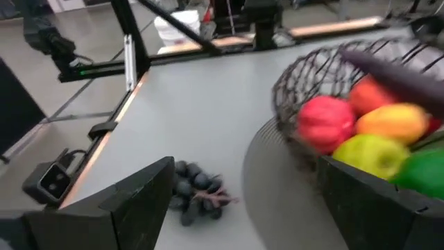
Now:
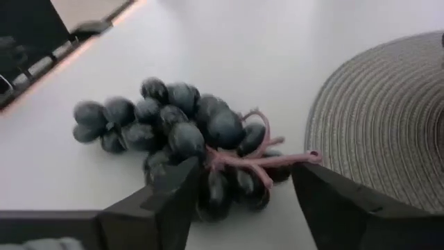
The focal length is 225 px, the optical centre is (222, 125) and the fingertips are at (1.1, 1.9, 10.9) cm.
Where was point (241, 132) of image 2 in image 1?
[209, 182]
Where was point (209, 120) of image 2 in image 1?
[194, 177]
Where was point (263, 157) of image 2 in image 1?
[217, 194]
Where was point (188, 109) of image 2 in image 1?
[183, 172]
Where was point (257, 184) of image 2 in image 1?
[212, 206]
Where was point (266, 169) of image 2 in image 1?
[219, 200]
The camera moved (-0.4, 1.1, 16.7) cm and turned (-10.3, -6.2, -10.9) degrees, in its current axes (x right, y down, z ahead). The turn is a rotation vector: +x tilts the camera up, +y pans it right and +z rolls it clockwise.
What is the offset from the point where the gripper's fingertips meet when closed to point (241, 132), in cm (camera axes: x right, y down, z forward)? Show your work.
Same point in image 1: (209, 182)
Lens distortion: small, but the parallax is too slight for a reliable depth
Depth by eye ≈ 11.7 cm
Right of the camera = (x - centre x) · depth / focal length = (241 - 222) · 11.7 / 225 = 1.0 cm
Down from the camera = (y - centre y) · depth / focal length = (132 - 125) · 11.7 / 225 = 0.4 cm
Offset = (right, down, depth) - fingertips = (1.0, 0.4, 11.7) - (1.1, 1.9, 10.9) = (-0.1, -1.5, 0.8) cm
Between the fingers? maybe
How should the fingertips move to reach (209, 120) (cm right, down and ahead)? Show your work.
Same point in image 1: (194, 177)
Lens distortion: small, but the parallax is too slight for a reliable depth
Depth by eye ≈ 11.9 cm
Right of the camera = (x - centre x) · depth / focal length = (209 - 222) · 11.9 / 225 = -0.7 cm
Down from the camera = (y - centre y) · depth / focal length = (120 - 125) · 11.9 / 225 = -0.3 cm
Offset = (right, down, depth) - fingertips = (-0.7, -0.3, 11.9) - (1.1, 1.9, 10.9) = (-1.8, -2.2, 1.0) cm
Between the fingers? no
